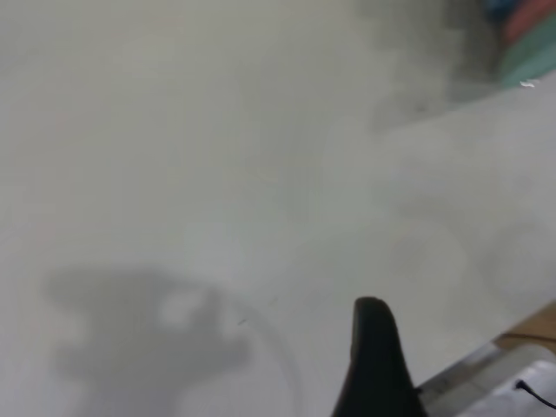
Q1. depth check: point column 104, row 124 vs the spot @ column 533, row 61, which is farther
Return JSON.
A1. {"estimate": "spot @ column 533, row 61"}

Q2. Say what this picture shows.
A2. A blurry view of a mostly bare pale grey surface with shadows on it, a black gripper part at the bottom and partly visible colored items in the top right corner.

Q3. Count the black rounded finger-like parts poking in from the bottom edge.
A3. One

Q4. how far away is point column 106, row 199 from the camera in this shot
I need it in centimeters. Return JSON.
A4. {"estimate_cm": 46.1}

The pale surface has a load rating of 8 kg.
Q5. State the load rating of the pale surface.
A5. 8 kg

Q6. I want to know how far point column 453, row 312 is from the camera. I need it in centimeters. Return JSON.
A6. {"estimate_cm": 53.2}

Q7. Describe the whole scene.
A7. A plain, pale grey surface fills most of the blurry view, with a dark shadow at the lower left. Blue, red and green shapes are cut off at the top right corner. A black finger-like part rises from the bottom edge, with a whitish object and a thin black cable at the lower right.

